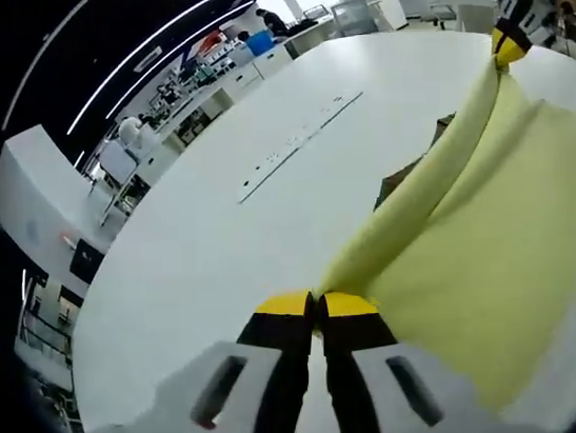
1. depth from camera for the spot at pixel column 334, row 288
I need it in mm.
125
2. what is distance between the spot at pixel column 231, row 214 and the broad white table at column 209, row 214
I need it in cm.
6.7
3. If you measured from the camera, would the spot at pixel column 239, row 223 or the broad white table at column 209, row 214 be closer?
spot at pixel column 239, row 223
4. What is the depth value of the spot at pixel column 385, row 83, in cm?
32.7
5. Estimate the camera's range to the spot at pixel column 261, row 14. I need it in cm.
325.7
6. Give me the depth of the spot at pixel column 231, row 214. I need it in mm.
339
